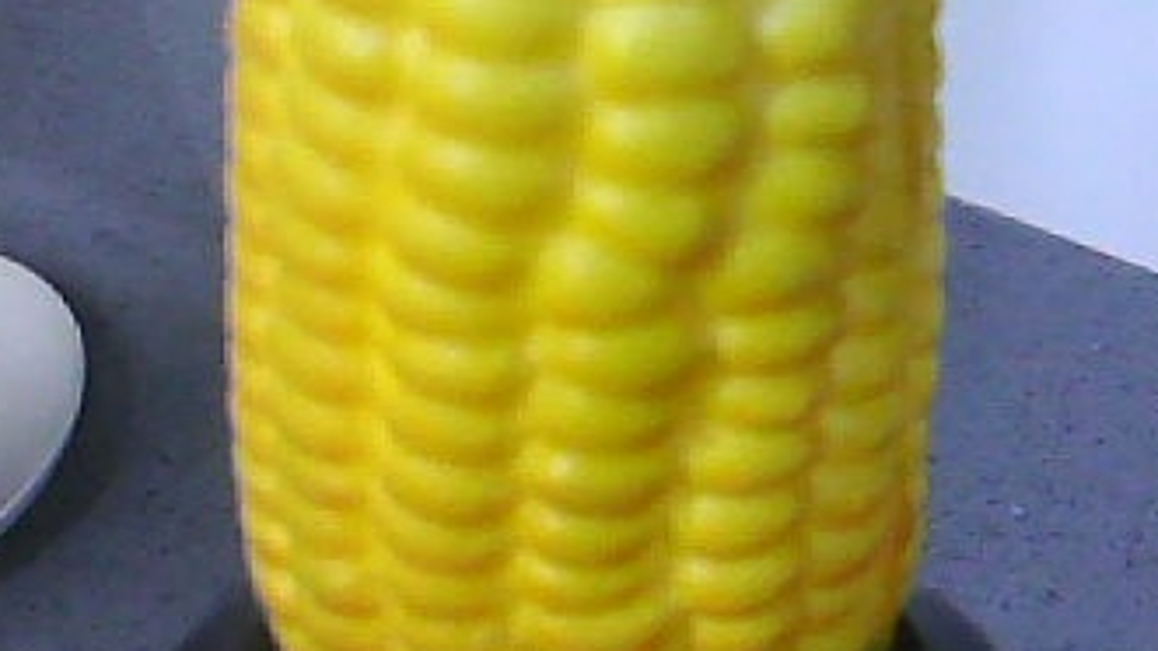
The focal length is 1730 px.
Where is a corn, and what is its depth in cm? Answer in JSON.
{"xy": [582, 89], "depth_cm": 7.6}
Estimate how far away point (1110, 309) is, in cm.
69.4
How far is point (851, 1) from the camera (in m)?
0.078
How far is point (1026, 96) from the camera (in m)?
0.694
